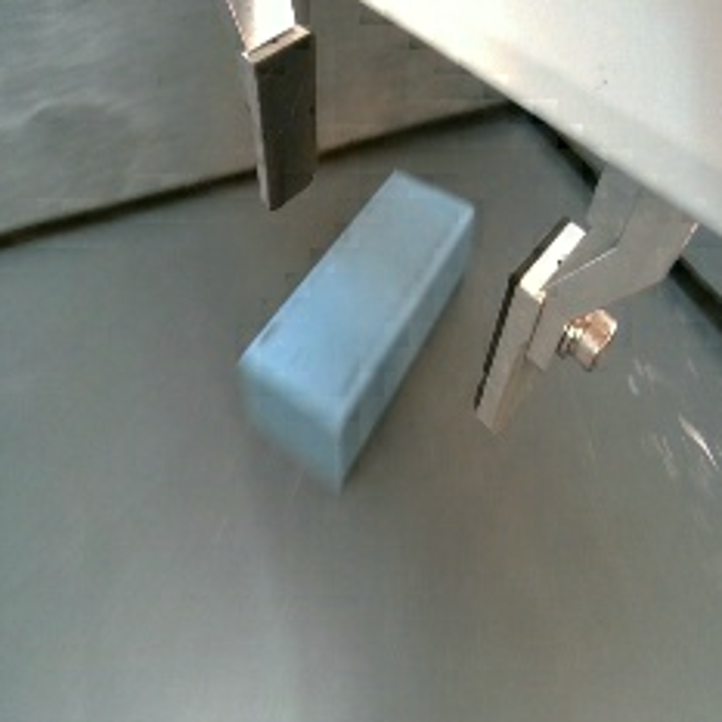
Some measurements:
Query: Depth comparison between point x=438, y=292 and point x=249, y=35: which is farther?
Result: point x=438, y=292
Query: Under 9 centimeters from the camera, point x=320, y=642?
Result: no
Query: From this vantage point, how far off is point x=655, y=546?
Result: ~15.2 centimeters
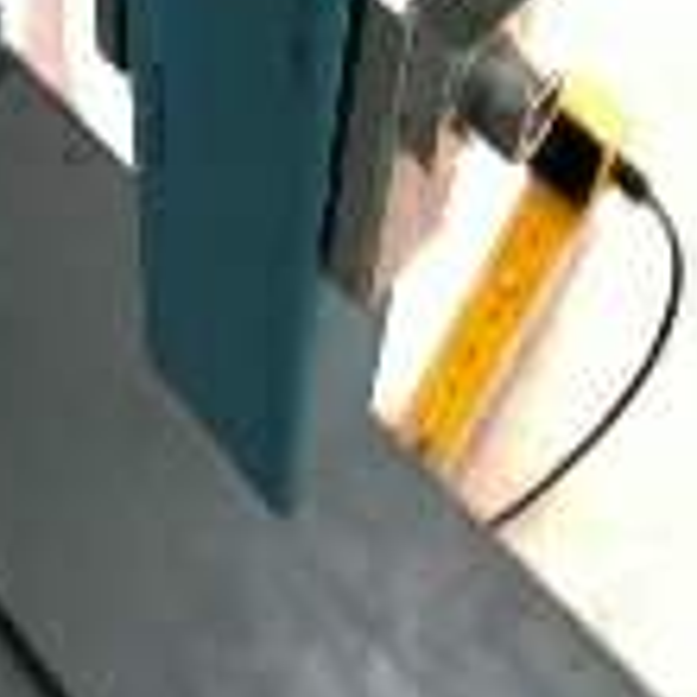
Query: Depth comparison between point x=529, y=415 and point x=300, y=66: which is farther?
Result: point x=529, y=415
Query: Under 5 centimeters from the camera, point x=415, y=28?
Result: no
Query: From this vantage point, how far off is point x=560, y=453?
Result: ~61.5 centimeters
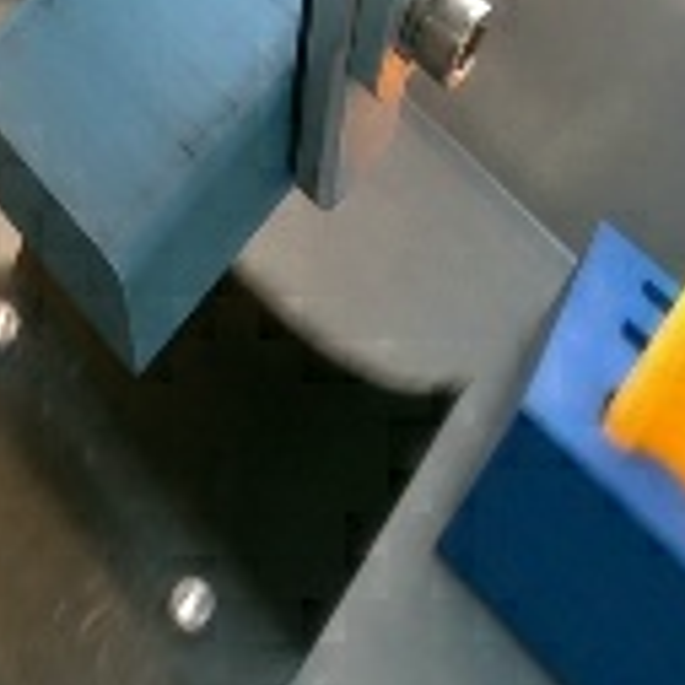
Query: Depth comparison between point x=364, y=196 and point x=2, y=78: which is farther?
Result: point x=364, y=196
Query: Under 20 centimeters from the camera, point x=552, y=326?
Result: no
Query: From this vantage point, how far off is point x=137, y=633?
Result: ~18.9 centimeters
